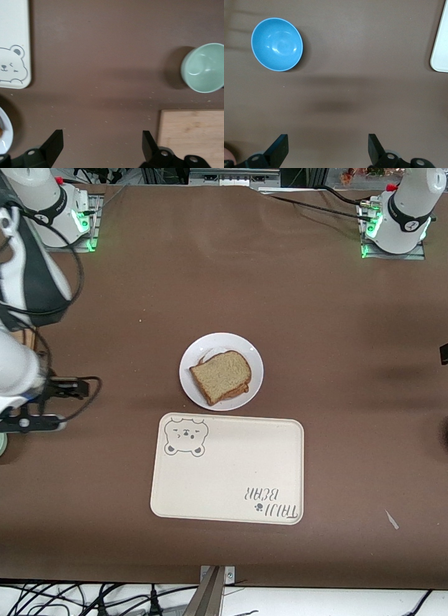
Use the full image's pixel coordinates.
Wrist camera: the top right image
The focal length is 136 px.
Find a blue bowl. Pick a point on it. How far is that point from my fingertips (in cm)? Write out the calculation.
Where the fingertips would meet: pixel (328, 136), depth ≈ 16.4 cm
Blue bowl: pixel (277, 44), depth ≈ 38.6 cm
Ahead = object depth - fingertip depth = 38.6 - 16.4 = 22.2 cm
Right of the fingertips ≈ -16.0 cm
Down from the fingertips ≈ -17.9 cm
Distance = √(ahead² + right² + down²) = √(22.2² + (-16.0)² + (-17.9)²) = 32.7 cm
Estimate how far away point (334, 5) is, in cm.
37.2
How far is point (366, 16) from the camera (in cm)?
37.8
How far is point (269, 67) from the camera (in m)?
0.367
